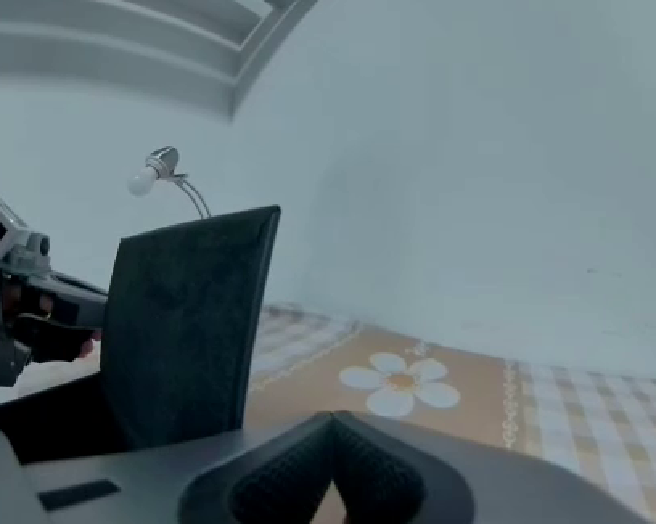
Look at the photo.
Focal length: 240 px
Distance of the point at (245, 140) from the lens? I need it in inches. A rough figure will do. 32 in or so.
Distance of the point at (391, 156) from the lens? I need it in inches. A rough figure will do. 20 in or so.
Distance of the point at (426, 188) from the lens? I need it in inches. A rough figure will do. 18 in or so.
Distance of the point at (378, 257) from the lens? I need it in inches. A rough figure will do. 21 in or so.
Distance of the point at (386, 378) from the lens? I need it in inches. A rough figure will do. 13 in or so.
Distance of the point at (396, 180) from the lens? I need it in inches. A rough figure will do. 20 in or so.
